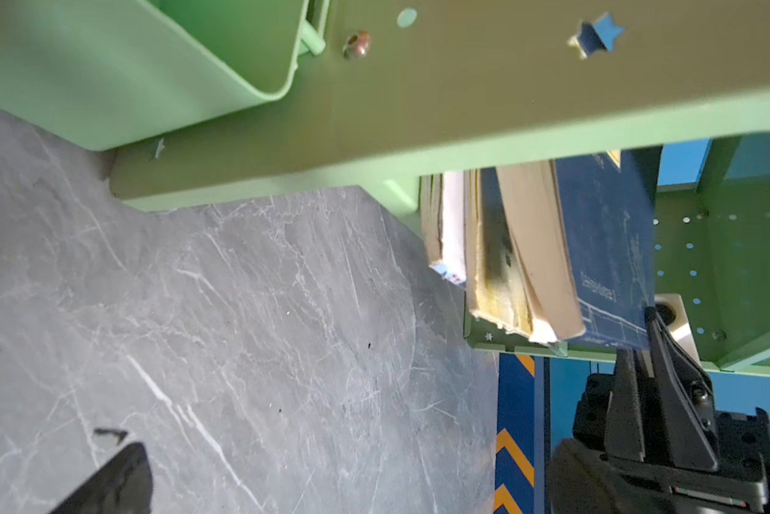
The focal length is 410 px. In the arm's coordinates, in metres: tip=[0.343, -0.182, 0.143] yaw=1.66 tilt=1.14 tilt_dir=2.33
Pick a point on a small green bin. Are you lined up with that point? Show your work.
Small green bin: at (145, 17)
Going straight down, the gripper lands at: (67, 393)
Offset right in the image: about -0.040 m (as if seen from straight overhead; perspective puts the point's pixel right of the landing spot)
Offset up in the image: about 0.090 m
Image right, in the arm's axes = (cos(yaw), sin(yaw)) = (cos(1.66), sin(1.66)) = (-0.089, 0.996)
Image up, in the arm's axes = (-sin(yaw), cos(yaw)) = (-0.996, -0.089)
Move = offset right * image right + offset up * image up = -0.040 * (-0.089, 0.996) + 0.090 * (-0.996, -0.089) = (-0.086, -0.048) m
Goal = tip + move = (0.343, -0.182) + (-0.086, -0.048) = (0.257, -0.230) m
Length of the move = sqrt((-0.086)^2 + (-0.048)^2) = 0.098 m
Lined up (within 0.02 m)? 0.098 >= 0.02, so no
